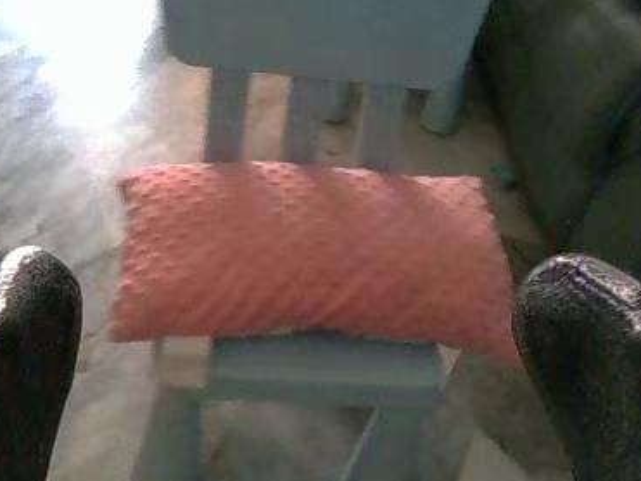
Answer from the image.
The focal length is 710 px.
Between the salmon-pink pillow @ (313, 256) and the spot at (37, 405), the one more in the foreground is the spot at (37, 405).
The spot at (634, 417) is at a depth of 80 millimetres.
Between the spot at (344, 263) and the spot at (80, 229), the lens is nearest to the spot at (344, 263).
